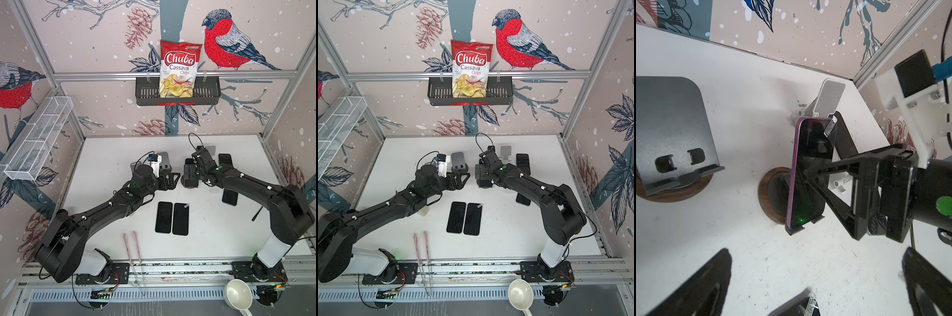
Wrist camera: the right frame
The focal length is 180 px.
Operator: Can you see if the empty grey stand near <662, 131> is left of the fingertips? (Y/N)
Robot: Y
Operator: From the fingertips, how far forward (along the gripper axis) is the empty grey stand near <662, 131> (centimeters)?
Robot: Estimated 10.5 cm.
